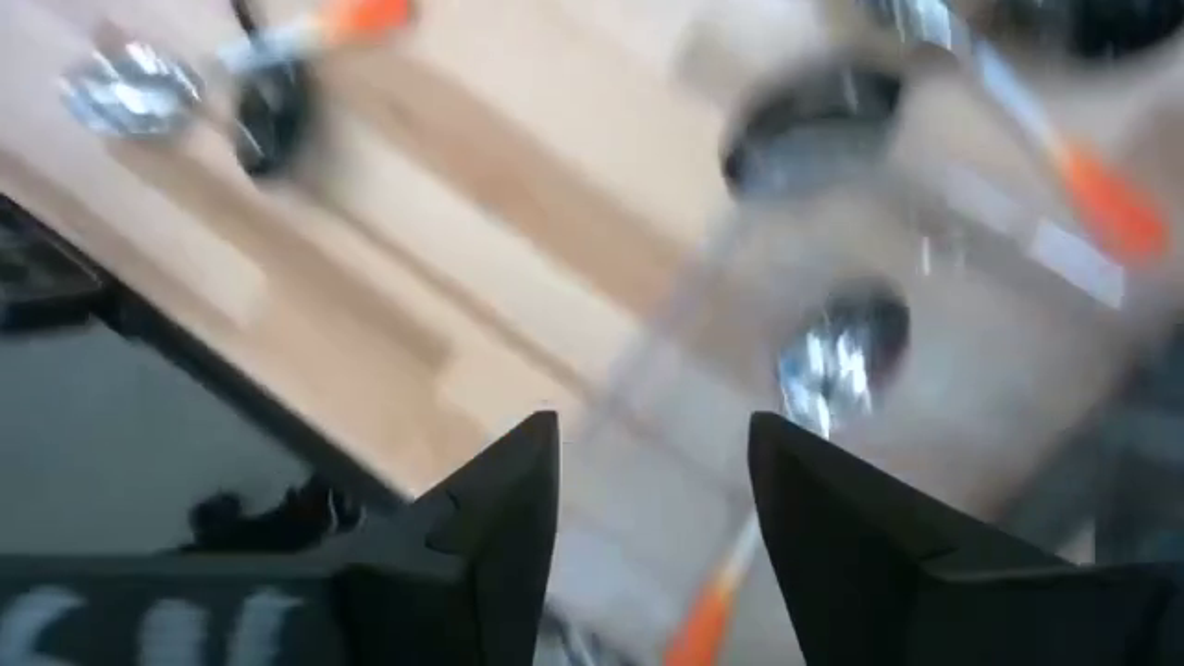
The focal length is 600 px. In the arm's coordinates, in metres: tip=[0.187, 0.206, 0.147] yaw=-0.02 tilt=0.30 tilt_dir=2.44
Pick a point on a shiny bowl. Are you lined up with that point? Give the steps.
Shiny bowl: at (840, 357)
Going straight down, the gripper lands at: (707, 322)
Offset right in the image ≈ 0.053 m
Offset up in the image ≈ -0.011 m
Image right, in the arm's axes = (cos(yaw), sin(yaw)) = (cos(-0.02), sin(-0.02)) = (1.000, -0.020)
Image up, in the arm's axes = (-sin(yaw), cos(yaw)) = (0.020, 1.000)
Move = offset right × image right + offset up × image up = 0.053 × (1.000, -0.020) + (-0.011) × (0.020, 1.000) = (0.053, -0.012) m
Target = tip + move = (0.187, 0.206) + (0.053, -0.012) = (0.240, 0.194) m
Distance to move = √(0.053² + (-0.012)²) = 0.054 m
Lined up (within 0.02 m)? 0.054 ≥ 0.02, so no
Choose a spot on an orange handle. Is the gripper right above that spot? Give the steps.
Orange handle: at (1123, 221)
Going straight down, the gripper lands at: (707, 322)
Offset right in the image ≈ 0.151 m
Offset up in the image ≈ 0.043 m
Image right, in the arm's axes = (cos(yaw), sin(yaw)) = (cos(-0.02), sin(-0.02)) = (1.000, -0.020)
Image up, in the arm's axes = (-sin(yaw), cos(yaw)) = (0.020, 1.000)
Move = offset right × image right + offset up × image up = 0.151 × (1.000, -0.020) + 0.043 × (0.020, 1.000) = (0.152, 0.040) m
Target = tip + move = (0.187, 0.206) + (0.152, 0.040) = (0.339, 0.246) m
Distance to move = √(0.152² + 0.040²) = 0.157 m
Lined up (within 0.02 m)? 0.157 ≥ 0.02, so no
